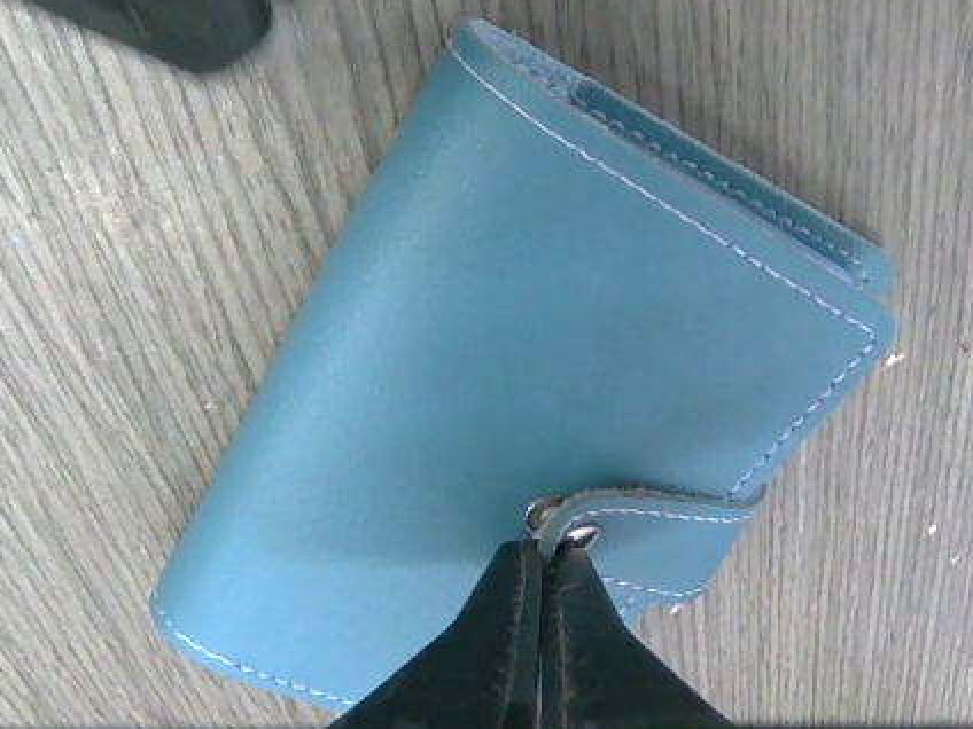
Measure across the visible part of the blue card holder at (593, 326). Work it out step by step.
True span ≈ 7.5 cm
Opposite edges: (298, 315), (722, 559)
Span in pixels = √((722 − 298)² + (559 − 315)²) = 489 px
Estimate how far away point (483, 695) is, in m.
0.09
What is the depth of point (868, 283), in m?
0.15
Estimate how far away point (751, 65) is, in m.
0.13
